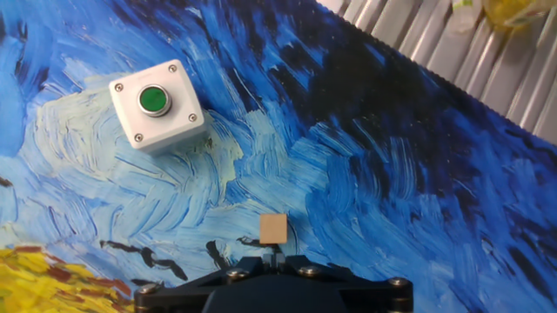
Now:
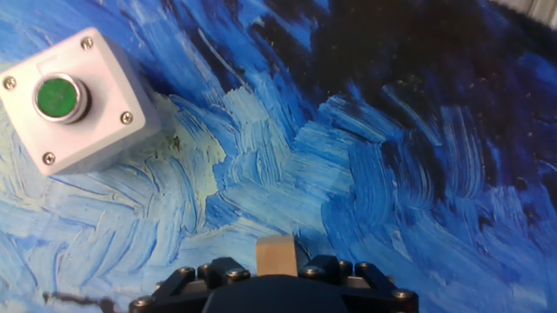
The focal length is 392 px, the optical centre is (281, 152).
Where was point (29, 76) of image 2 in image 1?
[132, 84]
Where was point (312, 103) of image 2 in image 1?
[305, 126]
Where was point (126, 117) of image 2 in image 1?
[192, 117]
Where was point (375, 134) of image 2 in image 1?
[346, 150]
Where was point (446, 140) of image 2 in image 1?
[392, 159]
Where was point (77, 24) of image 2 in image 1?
[151, 55]
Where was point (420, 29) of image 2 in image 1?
[380, 84]
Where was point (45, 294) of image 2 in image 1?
[102, 241]
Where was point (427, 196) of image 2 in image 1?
[377, 196]
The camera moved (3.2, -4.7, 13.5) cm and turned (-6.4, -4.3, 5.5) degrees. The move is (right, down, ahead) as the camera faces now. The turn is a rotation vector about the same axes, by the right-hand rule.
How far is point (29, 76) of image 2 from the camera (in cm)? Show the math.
In image 1: (132, 84)
Lens distortion: small
With the camera's turn undone = (132, 84) rotated by (6.4, 4.3, -5.5) degrees = (154, 54)
Disparity in x = 154 − 29 = 125 px
Pixels from centre = 154 − 281 = -127 px
Depth = (focal length × move right − pixels from centre × move ahead) / disparity = (392 × 3.2 − (-127) × 13.5) / 125 = (1254.4 − (-1714.5)) / 125 = 2968.9 / 125 = 23.8 cm
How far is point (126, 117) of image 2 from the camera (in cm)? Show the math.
In image 1: (192, 117)
Lens distortion: small
With the camera's turn undone = (192, 117) rotated by (6.4, 4.3, -5.5) degrees = (216, 80)
Disparity in x = 216 − 126 = 90 px
Pixels from centre = 216 − 281 = -65 px
Depth = (focal length × move right − pixels from centre × move ahead) / disparity = (392 × 3.2 − (-65) × 13.5) / 90 = (1254.4 − (-877.5)) / 90 = 2131.9 / 90 = 23.7 cm
